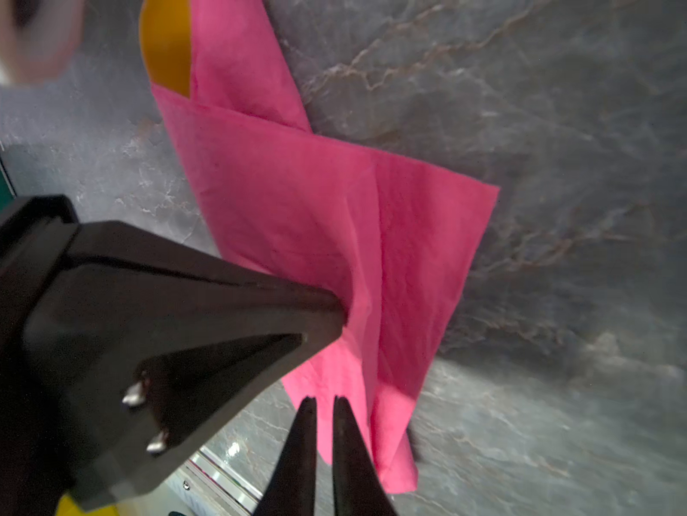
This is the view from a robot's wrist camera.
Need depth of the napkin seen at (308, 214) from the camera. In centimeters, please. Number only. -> 10.6
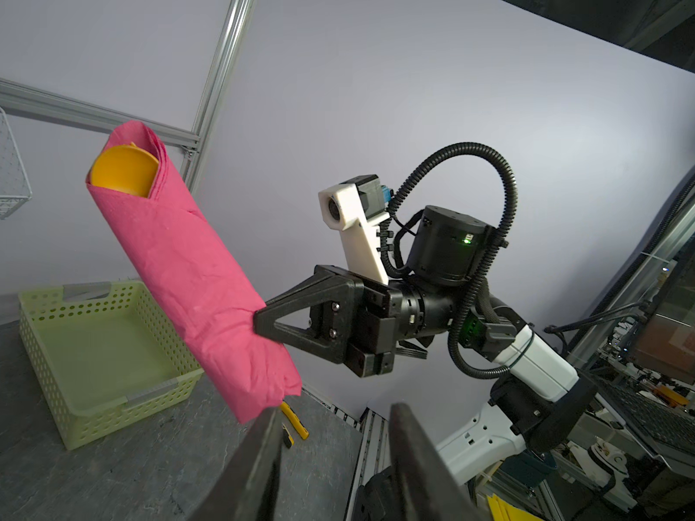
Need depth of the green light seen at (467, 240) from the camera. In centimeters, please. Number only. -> 26.4
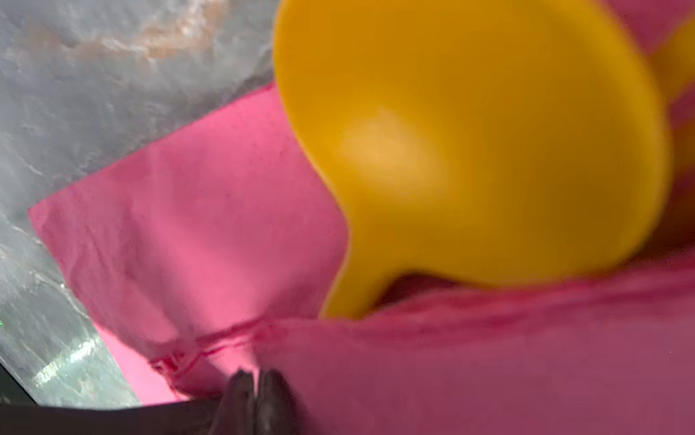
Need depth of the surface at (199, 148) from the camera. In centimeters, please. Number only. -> 8.5
